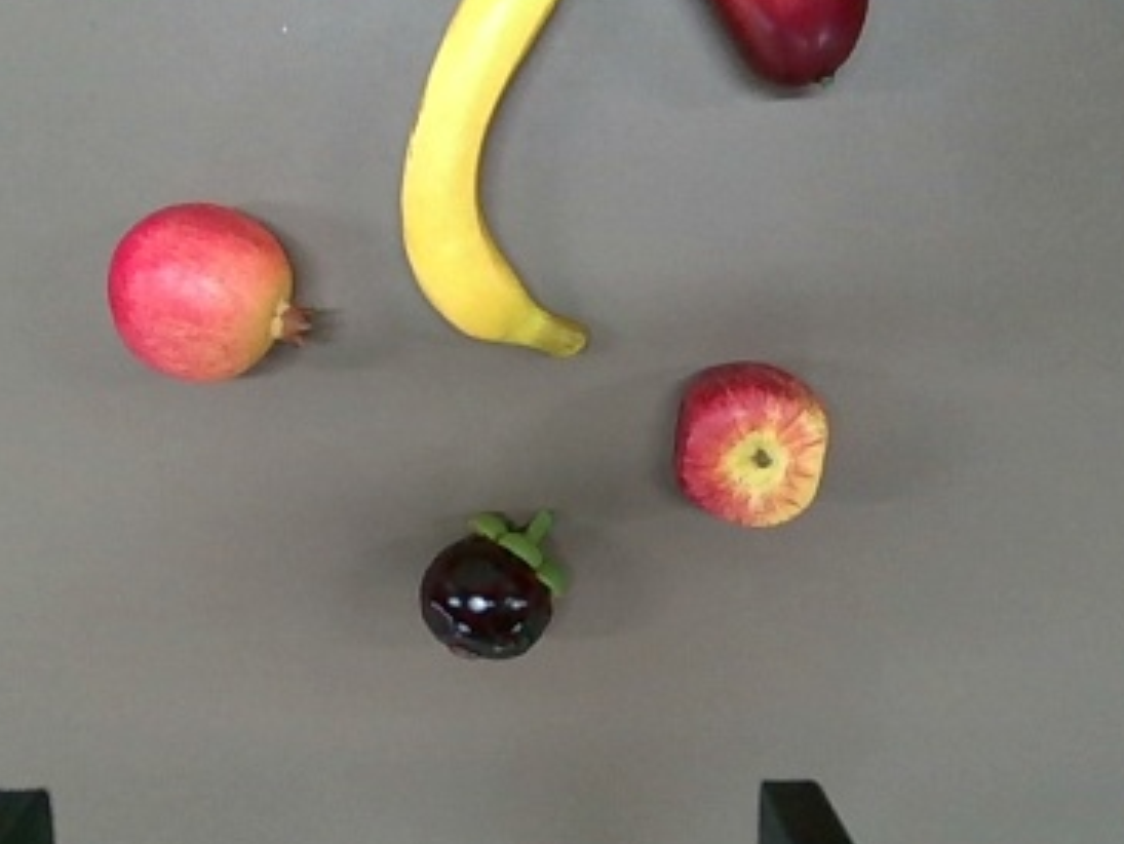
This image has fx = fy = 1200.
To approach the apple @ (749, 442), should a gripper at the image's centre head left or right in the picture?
right
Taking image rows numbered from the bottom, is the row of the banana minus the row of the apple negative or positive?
positive
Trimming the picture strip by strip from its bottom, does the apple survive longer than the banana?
no
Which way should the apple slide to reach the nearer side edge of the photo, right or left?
right
